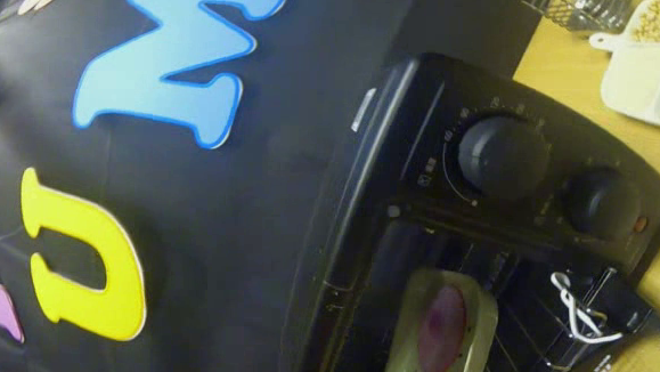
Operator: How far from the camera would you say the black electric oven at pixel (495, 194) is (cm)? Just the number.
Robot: 12.0
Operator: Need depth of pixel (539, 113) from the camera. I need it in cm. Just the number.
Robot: 12.5
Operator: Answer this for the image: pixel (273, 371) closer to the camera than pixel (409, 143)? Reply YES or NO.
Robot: NO
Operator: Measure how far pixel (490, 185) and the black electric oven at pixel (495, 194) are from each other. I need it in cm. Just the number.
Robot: 0.5
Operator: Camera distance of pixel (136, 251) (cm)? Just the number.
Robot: 51.1
